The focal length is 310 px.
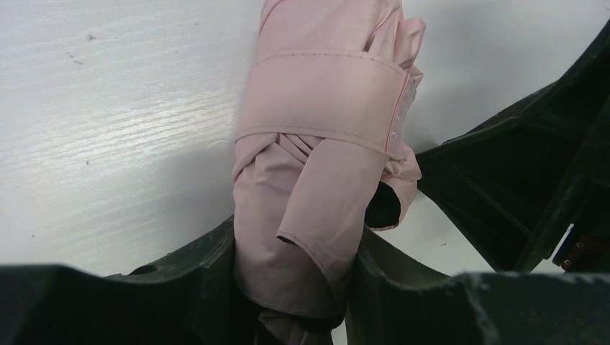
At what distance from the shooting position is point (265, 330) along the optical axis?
0.107 meters

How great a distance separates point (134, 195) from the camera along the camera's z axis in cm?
14.2

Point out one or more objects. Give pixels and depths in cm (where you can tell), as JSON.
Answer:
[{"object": "umbrella", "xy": [316, 144], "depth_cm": 10.1}, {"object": "wrap band", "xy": [324, 93]}]

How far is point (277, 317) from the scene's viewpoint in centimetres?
10.4

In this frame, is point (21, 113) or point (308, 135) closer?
point (308, 135)

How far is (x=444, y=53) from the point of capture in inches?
7.54

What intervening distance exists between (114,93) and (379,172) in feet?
0.389

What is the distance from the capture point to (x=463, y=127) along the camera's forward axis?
20.1 centimetres

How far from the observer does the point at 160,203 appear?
14.5 cm

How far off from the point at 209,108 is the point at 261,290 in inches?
3.58

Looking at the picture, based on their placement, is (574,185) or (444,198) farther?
(444,198)

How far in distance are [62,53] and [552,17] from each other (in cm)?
29.6

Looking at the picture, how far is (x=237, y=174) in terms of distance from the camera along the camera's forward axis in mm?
113

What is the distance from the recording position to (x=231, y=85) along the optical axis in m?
0.152

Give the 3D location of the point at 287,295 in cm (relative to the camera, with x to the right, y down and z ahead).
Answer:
(-0.7, 3.8, 10.0)

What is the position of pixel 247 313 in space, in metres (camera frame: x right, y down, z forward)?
(-0.022, 0.048, 0.109)

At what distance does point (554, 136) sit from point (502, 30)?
13.7cm

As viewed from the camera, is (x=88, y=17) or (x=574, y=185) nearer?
(x=574, y=185)
